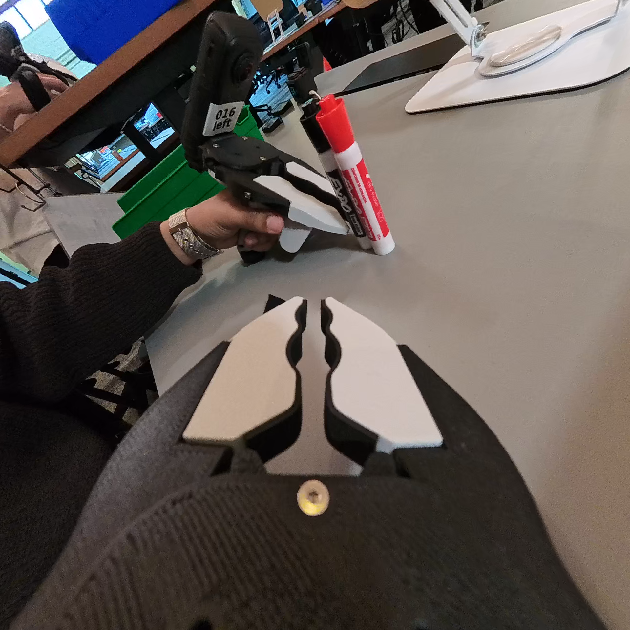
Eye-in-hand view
[request] Which of these is closer to the viewer: the spot at [154, 272] or the spot at [93, 154]?
[reply] The spot at [154, 272]
[request] Find the depth of the spot at [554, 132]. Report lengths in centimeters.
[reply] 21.9 cm
[request] Which of these is closer to the viewer: the spot at [307, 114] or the spot at [377, 67]?
[reply] The spot at [307, 114]
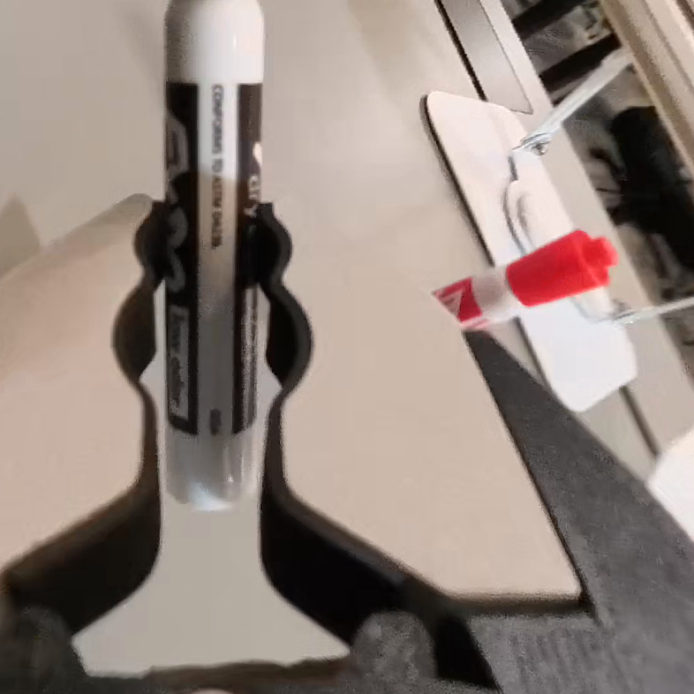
[request] Which of these is closer to the viewer: the spot at [21, 226] or the spot at [63, 260]?
[reply] The spot at [63, 260]
[request] Find the depth of the spot at [201, 454]. Report lengths in centimeters.
[reply] 13.5 cm
[request] Which of these is closer to the viewer: the spot at [635, 459] or the spot at [680, 283]?
[reply] The spot at [635, 459]
